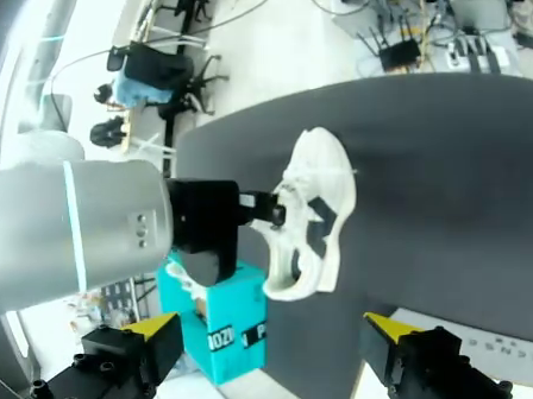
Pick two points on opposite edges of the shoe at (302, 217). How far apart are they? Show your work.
Physical size ≈ 28.3 cm
Edge pixels: (283, 299), (324, 129)
Size in the image = √((324 − 283)² + (299 − 129)²) = 175 px
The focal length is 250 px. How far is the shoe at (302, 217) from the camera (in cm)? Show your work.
Distance from the camera = focal length × physical size / size in the image = 250 × 28.3 / 175 = 40.4 cm
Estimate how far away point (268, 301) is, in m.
0.58
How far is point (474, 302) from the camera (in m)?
0.25
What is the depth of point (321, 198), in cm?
39.6
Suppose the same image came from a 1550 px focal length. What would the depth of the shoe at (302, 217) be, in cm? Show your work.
Distance from the camera = focal length × physical size / size in the image = 1550 × 28.3 / 175 = 250.7 cm
